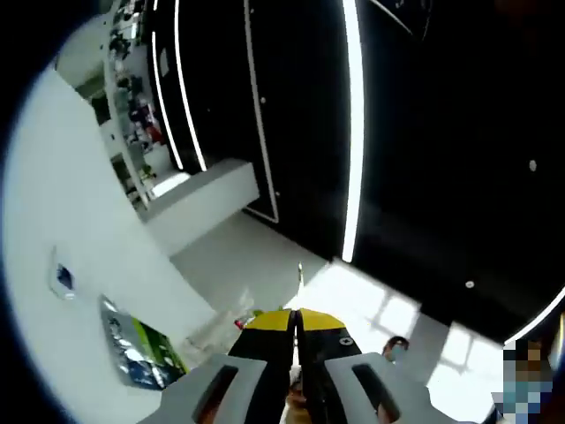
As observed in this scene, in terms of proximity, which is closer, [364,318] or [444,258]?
[444,258]

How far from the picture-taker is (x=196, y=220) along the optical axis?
2.678 meters

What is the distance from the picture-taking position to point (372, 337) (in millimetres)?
2042

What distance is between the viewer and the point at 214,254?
3381mm

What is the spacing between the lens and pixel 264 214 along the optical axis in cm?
398.2

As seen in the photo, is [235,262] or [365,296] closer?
[365,296]

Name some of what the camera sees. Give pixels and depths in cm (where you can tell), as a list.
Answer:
- green printed pack (141,349)
- bright vertical light strip (353,124): 151.7 cm
- black wall (424,132): 131.4 cm
- white wall (79,194)

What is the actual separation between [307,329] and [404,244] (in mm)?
2559

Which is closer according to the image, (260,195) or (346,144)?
(346,144)

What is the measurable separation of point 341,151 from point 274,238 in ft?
7.042

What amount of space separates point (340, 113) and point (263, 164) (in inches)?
64.12

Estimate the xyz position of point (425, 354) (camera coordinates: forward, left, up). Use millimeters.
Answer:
(1613, -1889, -1839)

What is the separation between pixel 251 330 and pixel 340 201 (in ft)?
8.501

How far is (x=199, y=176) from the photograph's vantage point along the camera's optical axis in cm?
290.3

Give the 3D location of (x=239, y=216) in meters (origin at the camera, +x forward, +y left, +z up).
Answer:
(4.283, 1.211, 0.155)

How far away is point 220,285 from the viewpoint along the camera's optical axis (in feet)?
9.375

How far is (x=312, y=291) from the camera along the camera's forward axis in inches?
106.89

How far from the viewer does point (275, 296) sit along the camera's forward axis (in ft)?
8.836
